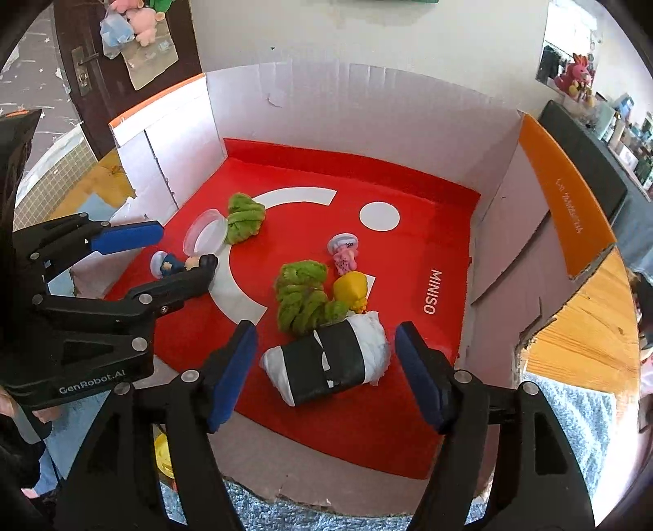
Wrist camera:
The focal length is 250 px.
Pixel (373, 456) vs pixel (332, 94): is the first one farther from the camera? Answer in JSON.
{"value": false}
Compute the norm of the vector from pixel (332, 94) to pixel (489, 206). I need it in cm. Answer in JSON.
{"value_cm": 15.5}
farther from camera: pixel (363, 460) than pixel (509, 142)? Answer in JSON.
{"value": false}
Could you estimate how far pixel (489, 206) is from the camera, in cm? Answer in JSON.
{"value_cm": 17.1}
